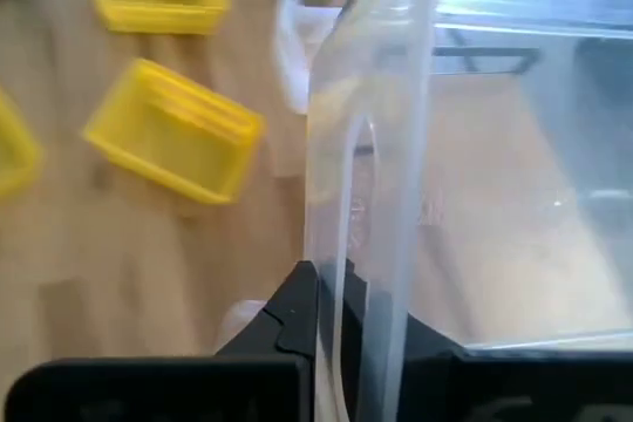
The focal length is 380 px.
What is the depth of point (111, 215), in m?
0.400
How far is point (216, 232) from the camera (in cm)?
43.0
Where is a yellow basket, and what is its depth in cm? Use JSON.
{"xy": [171, 130], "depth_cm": 45.1}
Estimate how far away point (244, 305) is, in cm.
41.5
